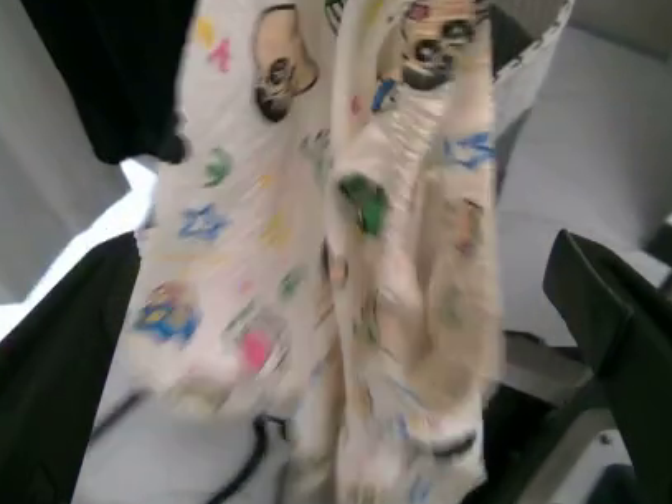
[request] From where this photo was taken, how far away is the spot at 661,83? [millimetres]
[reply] about 1307 millimetres
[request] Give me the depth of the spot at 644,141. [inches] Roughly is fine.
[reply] about 47 inches
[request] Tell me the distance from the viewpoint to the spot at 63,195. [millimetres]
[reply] about 942 millimetres
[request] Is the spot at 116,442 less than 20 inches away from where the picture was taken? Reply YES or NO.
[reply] NO
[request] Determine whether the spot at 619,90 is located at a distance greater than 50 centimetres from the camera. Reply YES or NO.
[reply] YES
